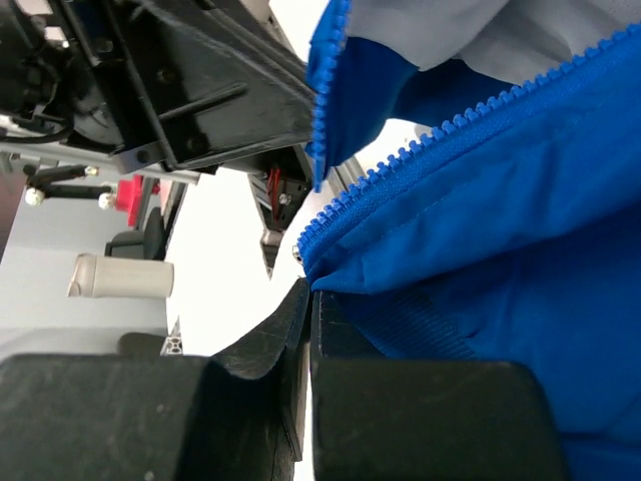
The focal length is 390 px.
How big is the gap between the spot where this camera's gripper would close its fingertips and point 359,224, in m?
0.04

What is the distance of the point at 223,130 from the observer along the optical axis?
165 millimetres

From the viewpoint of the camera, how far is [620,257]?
13.4 centimetres

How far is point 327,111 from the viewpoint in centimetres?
12.7

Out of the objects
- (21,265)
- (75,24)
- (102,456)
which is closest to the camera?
(102,456)

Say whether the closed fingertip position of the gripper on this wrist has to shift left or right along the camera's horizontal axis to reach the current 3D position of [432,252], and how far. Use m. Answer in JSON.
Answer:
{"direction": "right", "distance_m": 0.038}

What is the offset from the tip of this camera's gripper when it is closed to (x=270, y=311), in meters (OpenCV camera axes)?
(-0.059, 0.062, 0.286)

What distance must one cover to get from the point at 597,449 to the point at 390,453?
0.16m

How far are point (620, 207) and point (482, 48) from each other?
0.368 feet

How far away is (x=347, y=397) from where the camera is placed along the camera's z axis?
0.03 meters

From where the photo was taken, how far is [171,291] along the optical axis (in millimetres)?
889

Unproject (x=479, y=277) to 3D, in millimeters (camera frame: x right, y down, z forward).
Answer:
(60, 16, 158)

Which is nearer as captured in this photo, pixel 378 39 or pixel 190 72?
pixel 378 39

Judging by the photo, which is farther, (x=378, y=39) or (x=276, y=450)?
(x=378, y=39)

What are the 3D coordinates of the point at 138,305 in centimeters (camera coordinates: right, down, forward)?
(-152.6, 54.0, 312.6)

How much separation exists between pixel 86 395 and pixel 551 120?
12.4cm

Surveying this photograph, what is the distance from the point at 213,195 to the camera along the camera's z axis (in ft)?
2.26

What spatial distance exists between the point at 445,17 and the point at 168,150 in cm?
12.4

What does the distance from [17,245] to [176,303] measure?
8.843 feet

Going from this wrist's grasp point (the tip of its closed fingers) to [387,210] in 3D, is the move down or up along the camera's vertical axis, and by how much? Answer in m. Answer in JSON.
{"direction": "up", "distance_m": 0.027}

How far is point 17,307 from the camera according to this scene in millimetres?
2751

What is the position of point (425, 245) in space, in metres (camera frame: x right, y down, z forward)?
(0.030, 0.002, 0.123)

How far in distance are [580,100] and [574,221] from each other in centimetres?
3.7

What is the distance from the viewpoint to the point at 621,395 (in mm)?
137

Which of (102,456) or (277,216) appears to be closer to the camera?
(102,456)

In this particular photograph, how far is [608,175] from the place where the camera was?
0.375ft

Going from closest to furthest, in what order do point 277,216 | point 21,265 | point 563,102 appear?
1. point 563,102
2. point 277,216
3. point 21,265
